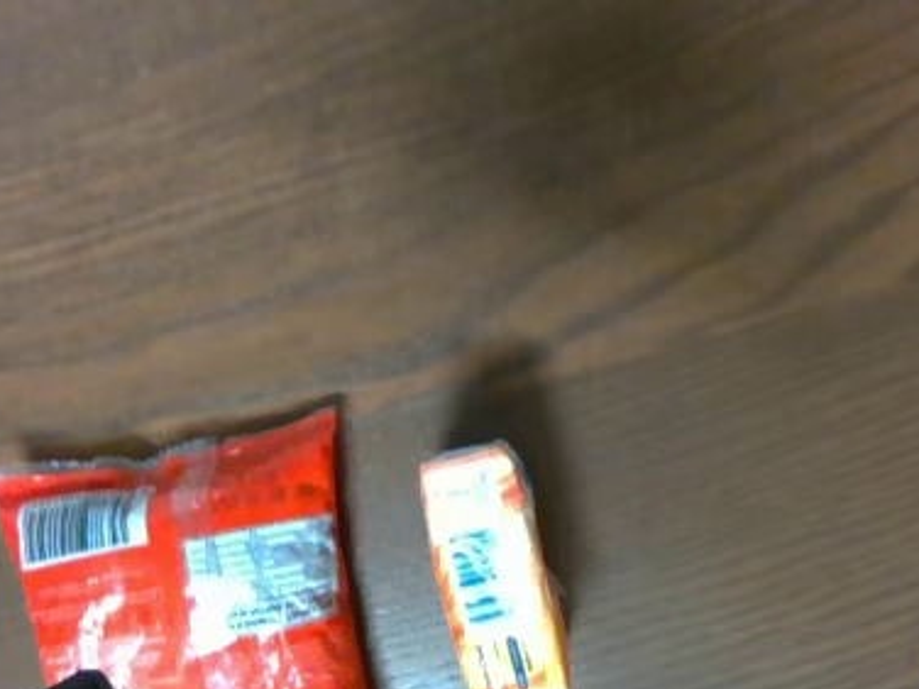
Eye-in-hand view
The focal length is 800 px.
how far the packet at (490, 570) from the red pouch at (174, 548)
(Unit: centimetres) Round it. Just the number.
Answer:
10
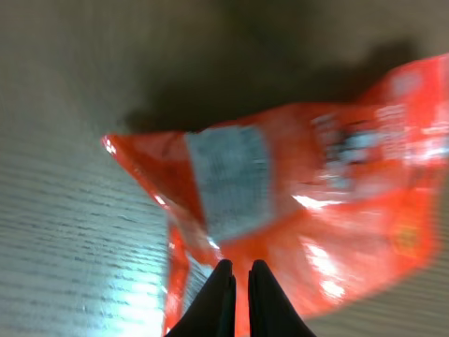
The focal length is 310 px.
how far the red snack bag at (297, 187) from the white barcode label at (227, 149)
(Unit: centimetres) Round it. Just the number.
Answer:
3
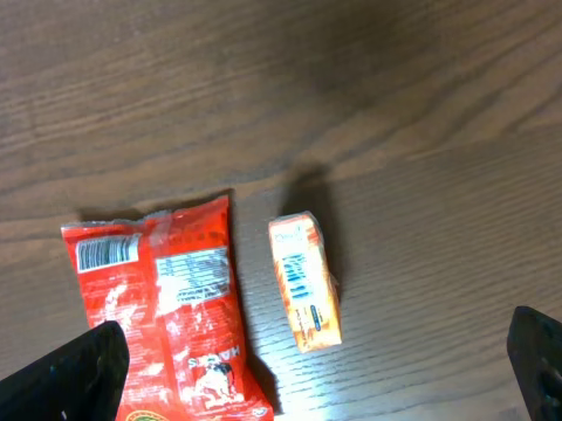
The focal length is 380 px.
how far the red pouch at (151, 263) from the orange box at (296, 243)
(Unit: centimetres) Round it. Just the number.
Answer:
9
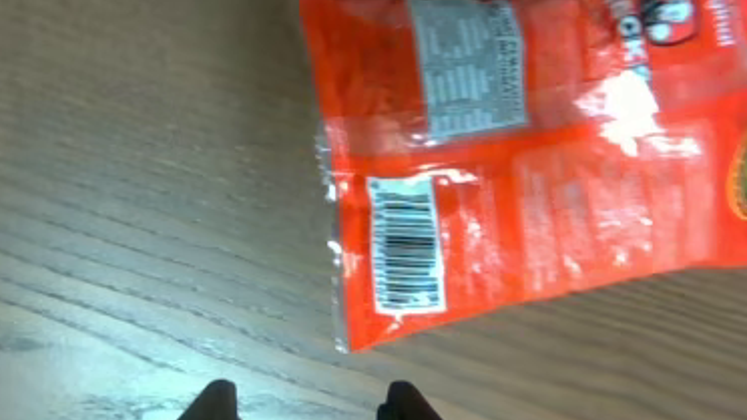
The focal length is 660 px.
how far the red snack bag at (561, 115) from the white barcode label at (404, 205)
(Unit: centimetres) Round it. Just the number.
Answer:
5
